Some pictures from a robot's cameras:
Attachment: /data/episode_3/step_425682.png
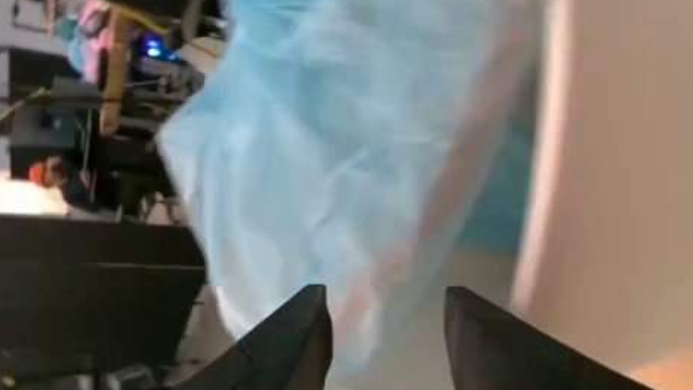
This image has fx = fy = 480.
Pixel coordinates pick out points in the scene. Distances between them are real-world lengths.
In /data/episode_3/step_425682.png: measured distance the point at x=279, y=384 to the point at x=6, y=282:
13 feet
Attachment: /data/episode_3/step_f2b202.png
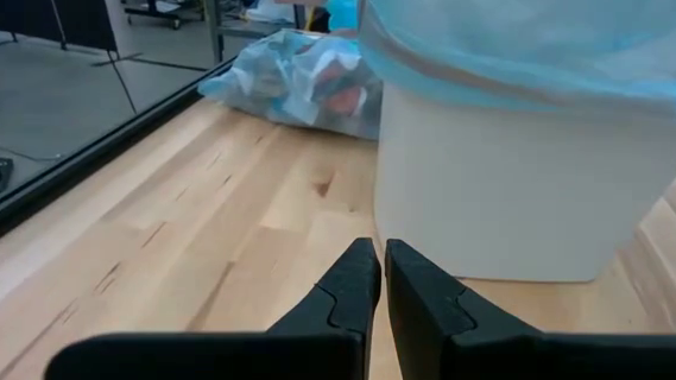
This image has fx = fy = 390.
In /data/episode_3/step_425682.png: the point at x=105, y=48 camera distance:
8 feet
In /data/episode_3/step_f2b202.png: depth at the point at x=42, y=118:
8 feet
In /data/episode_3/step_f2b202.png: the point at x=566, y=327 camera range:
1 foot
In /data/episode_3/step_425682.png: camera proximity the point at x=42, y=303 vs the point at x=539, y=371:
the point at x=539, y=371
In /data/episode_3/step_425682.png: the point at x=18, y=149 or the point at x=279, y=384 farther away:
the point at x=18, y=149
